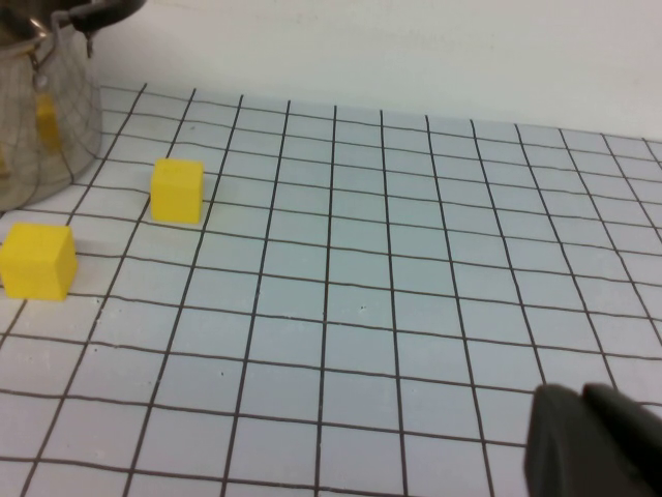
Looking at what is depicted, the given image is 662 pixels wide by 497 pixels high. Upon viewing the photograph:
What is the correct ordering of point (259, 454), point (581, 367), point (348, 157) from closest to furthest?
1. point (259, 454)
2. point (581, 367)
3. point (348, 157)

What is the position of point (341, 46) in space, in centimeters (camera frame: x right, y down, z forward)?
(1.3, -22.1, 64.6)

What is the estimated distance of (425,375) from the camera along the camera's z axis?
16.45 inches

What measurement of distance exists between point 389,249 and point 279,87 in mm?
263

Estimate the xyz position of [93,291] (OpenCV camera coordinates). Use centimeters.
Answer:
(-15.9, 2.0, 42.6)

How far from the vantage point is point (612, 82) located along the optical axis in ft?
2.24

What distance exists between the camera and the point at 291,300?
17.63 inches

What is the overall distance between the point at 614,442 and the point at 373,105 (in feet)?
2.07

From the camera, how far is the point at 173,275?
1.476 feet

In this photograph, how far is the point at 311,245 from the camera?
49.6 cm

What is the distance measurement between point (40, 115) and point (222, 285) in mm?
181

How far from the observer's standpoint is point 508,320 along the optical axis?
470 mm

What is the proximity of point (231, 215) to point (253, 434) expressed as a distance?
0.20m

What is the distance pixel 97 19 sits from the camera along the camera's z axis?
0.44 m

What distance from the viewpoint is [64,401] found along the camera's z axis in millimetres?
362

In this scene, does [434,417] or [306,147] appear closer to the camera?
[434,417]

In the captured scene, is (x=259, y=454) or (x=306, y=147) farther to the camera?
(x=306, y=147)
